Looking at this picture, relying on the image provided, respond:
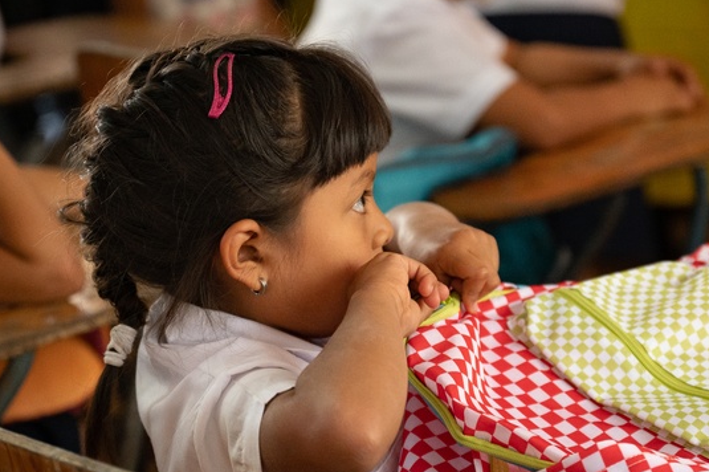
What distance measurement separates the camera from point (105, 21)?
4104mm

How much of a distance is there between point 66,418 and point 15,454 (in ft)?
3.90

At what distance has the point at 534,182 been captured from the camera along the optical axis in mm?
2375

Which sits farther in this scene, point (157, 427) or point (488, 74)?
point (488, 74)

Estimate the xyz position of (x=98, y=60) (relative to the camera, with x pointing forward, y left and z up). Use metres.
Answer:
(2.75, 0.49, 0.34)

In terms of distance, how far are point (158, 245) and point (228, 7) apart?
3134 mm

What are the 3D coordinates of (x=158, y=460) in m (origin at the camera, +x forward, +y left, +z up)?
(1.23, 0.17, -0.20)

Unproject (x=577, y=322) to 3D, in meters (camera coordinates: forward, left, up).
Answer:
(1.23, -0.20, -0.08)

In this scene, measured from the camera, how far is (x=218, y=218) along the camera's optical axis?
123 centimetres

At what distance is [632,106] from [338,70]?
1.55 meters

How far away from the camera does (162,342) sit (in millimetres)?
1249

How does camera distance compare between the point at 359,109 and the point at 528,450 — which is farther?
the point at 359,109

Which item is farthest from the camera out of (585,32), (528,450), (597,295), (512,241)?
(585,32)

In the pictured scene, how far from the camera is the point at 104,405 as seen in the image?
1.36 m

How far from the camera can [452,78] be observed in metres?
2.71

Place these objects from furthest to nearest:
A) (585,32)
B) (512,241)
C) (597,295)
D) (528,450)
(585,32), (512,241), (597,295), (528,450)

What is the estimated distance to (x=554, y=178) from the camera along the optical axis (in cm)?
239

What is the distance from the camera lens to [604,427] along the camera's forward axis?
3.81ft

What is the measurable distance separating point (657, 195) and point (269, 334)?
9.75 ft

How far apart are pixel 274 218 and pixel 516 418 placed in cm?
28

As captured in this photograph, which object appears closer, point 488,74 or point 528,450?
point 528,450

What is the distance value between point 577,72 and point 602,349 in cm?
187

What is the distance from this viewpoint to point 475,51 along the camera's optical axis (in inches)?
109
